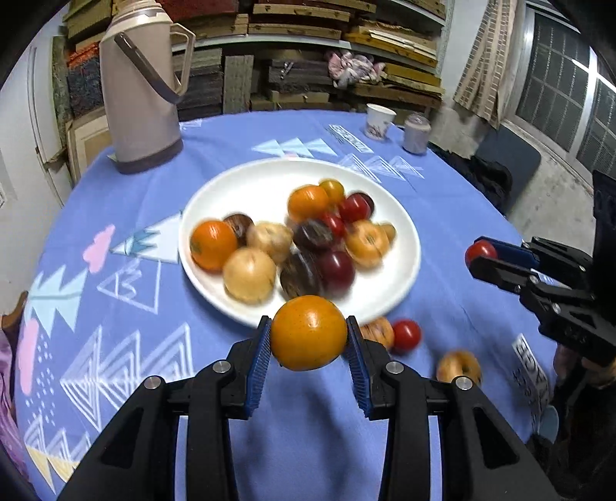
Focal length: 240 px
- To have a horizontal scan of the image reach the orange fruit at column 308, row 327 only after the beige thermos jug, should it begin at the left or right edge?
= left
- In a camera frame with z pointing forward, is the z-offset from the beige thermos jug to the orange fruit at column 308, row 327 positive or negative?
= negative
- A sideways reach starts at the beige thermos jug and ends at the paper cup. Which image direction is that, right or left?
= right
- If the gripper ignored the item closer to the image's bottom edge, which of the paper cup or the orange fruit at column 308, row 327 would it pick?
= the paper cup
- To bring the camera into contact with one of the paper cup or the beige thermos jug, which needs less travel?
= the beige thermos jug
